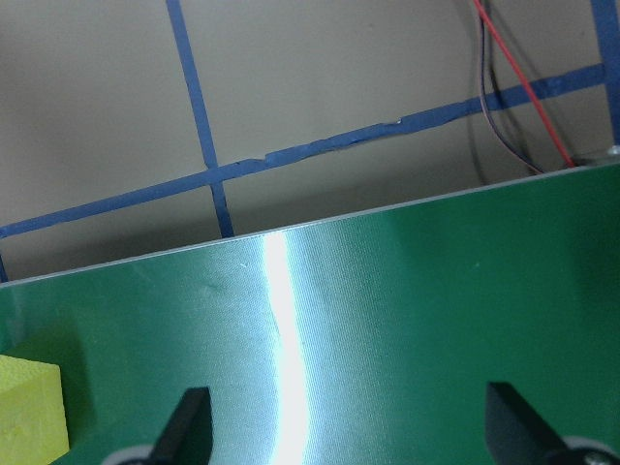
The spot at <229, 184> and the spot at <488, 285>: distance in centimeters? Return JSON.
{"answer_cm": 19.0}
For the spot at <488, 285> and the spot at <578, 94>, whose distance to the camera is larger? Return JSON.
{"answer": "spot at <578, 94>"}
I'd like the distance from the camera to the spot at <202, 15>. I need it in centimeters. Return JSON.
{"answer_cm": 30.2}
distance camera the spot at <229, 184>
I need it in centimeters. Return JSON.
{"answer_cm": 31.4}
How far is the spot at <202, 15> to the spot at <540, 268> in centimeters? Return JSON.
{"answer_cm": 26.0}
